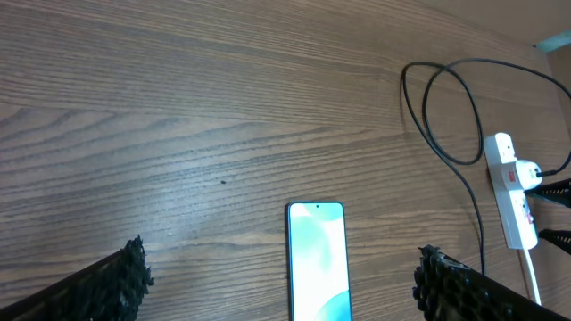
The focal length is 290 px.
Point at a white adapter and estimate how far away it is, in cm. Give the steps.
Pixel: (512, 172)
Opposite edges: (506, 134), (533, 247)
Apparent size = √((533 − 506)² + (247 − 134)²) = 116 px
Physical size ≈ 20.4 cm
Distance = focal length × physical size / apparent size = 290 × 20.4 / 116 = 51.0 cm
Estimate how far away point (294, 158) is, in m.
0.339
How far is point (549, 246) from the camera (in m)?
0.572
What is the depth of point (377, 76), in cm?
43.5
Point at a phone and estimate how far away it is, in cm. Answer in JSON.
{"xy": [319, 293], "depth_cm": 31.1}
